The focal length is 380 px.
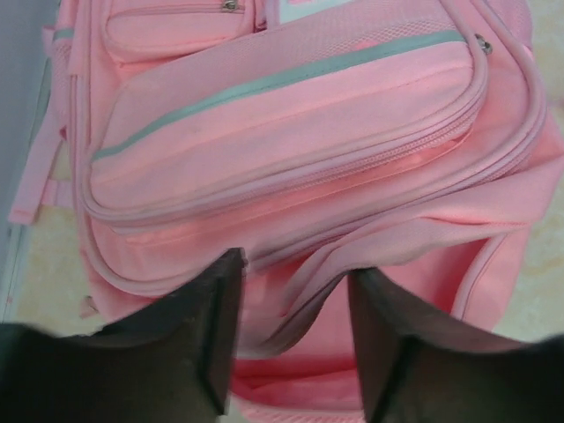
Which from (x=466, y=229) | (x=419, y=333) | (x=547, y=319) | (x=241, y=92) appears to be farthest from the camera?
(x=547, y=319)

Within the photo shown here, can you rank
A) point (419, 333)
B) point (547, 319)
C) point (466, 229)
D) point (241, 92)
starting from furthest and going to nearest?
1. point (547, 319)
2. point (241, 92)
3. point (466, 229)
4. point (419, 333)

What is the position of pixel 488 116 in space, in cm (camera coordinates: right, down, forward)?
(8.3, -3.8, 14.9)

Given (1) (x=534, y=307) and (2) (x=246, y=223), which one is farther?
(1) (x=534, y=307)

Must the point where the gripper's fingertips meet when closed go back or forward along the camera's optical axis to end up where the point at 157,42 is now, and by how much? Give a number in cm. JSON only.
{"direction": "forward", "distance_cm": 4.4}

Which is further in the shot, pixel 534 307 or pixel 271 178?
pixel 534 307

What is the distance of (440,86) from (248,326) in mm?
116

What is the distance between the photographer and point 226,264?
0.412ft

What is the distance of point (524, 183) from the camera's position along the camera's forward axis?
136mm

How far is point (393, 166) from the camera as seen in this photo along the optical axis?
0.474ft

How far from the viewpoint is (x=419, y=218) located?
13.5 centimetres

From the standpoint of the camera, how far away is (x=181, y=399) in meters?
0.072

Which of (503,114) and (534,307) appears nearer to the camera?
(503,114)

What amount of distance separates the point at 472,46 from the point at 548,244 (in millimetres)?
257

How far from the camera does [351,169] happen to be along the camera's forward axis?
0.143 metres

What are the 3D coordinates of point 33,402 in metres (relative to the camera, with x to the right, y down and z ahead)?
(-0.025, 0.019, 0.038)

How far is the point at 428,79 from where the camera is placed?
14.5 centimetres

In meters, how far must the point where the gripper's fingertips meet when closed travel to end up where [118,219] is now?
0.072

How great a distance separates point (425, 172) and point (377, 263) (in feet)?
0.137

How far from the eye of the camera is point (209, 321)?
0.093 m

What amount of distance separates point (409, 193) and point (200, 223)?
0.082m

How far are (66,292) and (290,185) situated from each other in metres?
0.302

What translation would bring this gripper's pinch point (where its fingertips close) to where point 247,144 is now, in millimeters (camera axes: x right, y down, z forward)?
(-18, -45, 1)

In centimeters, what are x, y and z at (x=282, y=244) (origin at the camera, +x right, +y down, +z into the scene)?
(0.0, 1.3, 14.4)

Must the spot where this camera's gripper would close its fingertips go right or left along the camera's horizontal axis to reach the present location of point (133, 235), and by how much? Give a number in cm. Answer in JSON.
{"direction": "left", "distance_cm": 6.5}

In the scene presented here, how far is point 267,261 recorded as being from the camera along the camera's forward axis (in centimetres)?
14.6

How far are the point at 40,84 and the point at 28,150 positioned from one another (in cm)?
7.2
